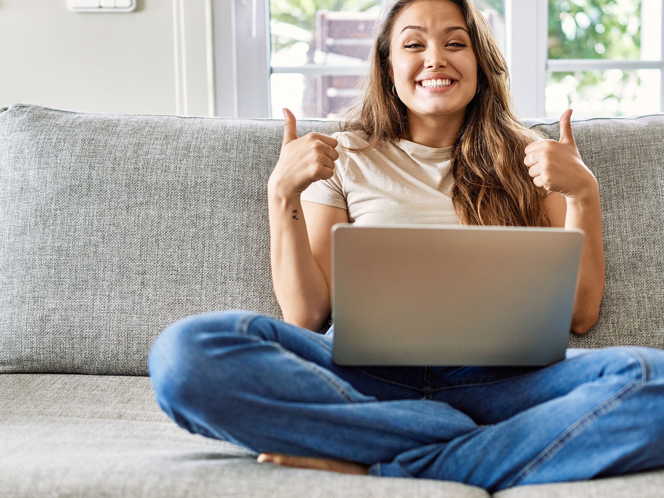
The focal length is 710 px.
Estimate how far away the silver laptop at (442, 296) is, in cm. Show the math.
Opposite edges: (331, 294), (575, 294)
Actual size ≈ 28.9 cm
Apparent size = 575 - 331 = 244 px
Depth = focal length × actual size / apparent size = 710 × 28.9 / 244 = 84.1 cm
